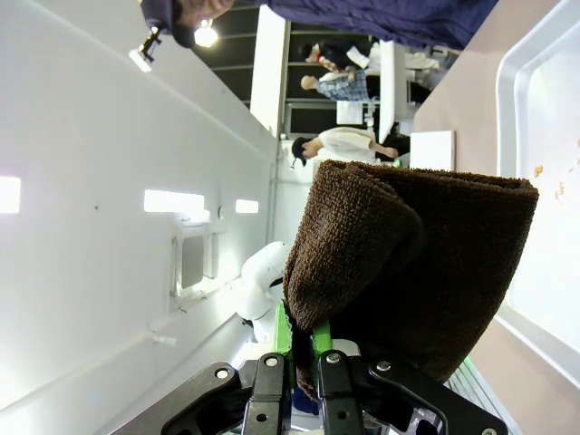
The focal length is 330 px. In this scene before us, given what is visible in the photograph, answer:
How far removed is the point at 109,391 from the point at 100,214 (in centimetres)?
124.6

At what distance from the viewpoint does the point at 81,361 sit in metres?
1.655

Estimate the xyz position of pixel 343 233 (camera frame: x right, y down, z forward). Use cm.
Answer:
(1.8, 0.3, 10.9)

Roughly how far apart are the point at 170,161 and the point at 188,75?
0.875 m

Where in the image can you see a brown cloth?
(408, 263)

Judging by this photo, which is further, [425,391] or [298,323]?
[298,323]

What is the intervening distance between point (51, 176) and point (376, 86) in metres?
3.435

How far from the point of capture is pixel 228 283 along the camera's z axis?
4.198m

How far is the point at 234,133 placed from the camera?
13.760 feet

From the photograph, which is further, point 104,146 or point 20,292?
point 104,146

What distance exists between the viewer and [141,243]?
238.4cm

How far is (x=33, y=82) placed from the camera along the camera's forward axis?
1.222 metres

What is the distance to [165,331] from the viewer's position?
2.693 meters

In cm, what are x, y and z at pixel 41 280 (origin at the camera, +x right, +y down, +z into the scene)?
(-133.1, 30.7, 140.1)

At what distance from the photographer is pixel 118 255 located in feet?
6.880

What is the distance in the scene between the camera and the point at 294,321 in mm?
128

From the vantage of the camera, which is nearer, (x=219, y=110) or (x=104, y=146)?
(x=104, y=146)

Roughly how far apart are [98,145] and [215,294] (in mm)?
2399
